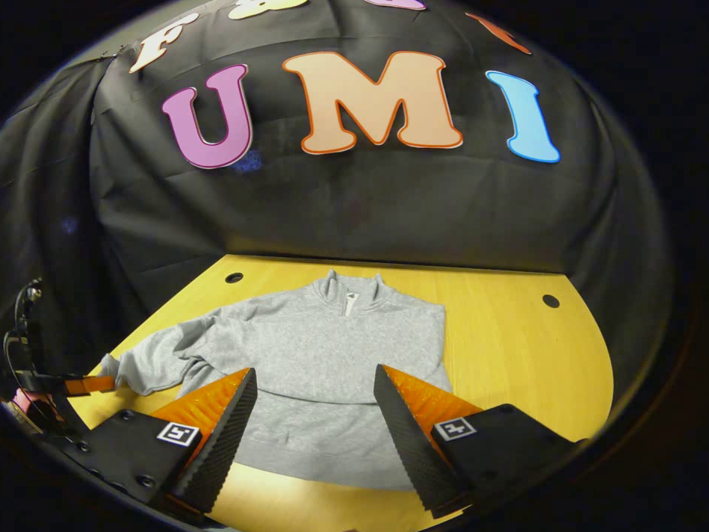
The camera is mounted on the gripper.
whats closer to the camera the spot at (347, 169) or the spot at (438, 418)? The spot at (438, 418).
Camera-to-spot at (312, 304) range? 49.8 centimetres.
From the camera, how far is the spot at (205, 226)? 62.9 centimetres.
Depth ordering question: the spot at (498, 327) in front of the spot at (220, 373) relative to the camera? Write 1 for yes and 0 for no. 0
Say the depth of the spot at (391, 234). 58.5 centimetres.
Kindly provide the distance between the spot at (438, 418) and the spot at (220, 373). 39.0 centimetres.
